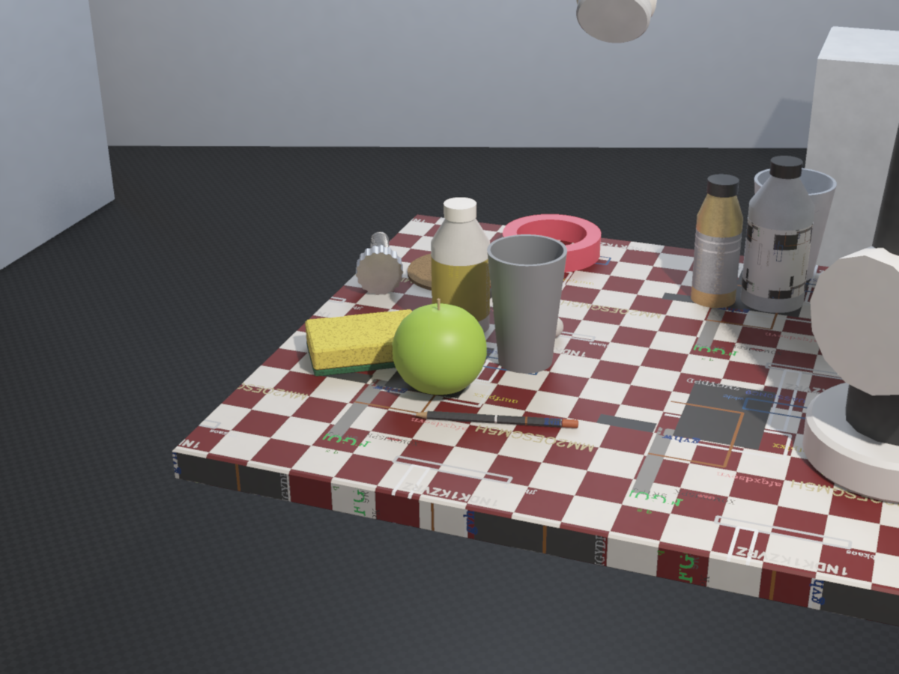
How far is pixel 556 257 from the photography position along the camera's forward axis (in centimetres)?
120.8

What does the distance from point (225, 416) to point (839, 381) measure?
54.3 cm

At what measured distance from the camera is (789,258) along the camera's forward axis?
1296 millimetres

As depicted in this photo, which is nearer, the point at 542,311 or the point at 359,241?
the point at 542,311

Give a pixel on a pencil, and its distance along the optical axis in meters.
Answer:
(499, 419), 1.133 meters

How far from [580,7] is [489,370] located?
0.330m

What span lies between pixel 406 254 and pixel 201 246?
186.9cm

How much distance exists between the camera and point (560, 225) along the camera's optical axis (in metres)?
1.485

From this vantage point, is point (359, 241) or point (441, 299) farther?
point (359, 241)

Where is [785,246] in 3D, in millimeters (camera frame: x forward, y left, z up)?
(1290, -323, 87)

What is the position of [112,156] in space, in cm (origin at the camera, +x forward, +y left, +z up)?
(383.1, 96.2, 51.5)

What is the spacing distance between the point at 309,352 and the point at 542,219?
14.40 inches

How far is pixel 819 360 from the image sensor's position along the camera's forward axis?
123.2cm

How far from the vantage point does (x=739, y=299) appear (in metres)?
1.351

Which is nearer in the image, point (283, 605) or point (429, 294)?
point (429, 294)

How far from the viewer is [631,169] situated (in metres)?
3.688

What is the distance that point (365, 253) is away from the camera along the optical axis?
1.354 m

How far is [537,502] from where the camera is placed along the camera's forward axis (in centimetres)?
103.0
